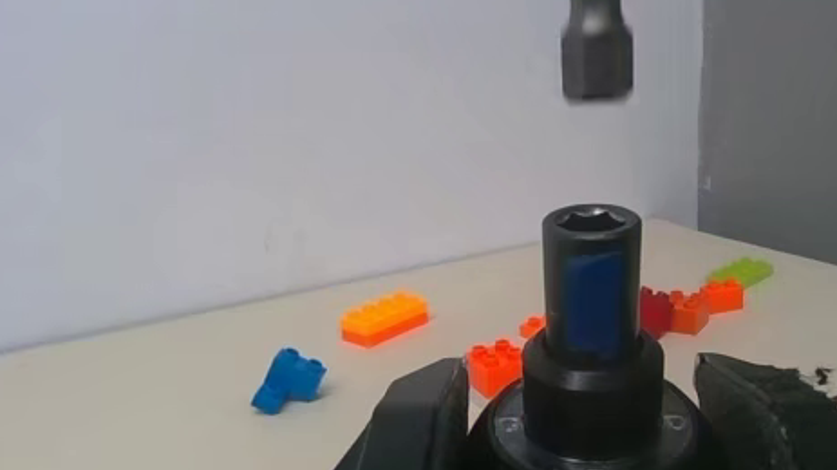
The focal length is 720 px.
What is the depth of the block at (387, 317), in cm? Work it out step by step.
True span: about 7.0 cm
Edges: (342, 335), (426, 303)
Span in the image = sqrt((426 - 342)^2 + (335 - 303)^2) = 90 px
Depth = focal length * true span / span in the image = 720 * 7.0 / 90 = 56.0 cm
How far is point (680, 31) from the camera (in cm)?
80.4
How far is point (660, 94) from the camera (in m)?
0.816
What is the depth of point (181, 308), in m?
0.598
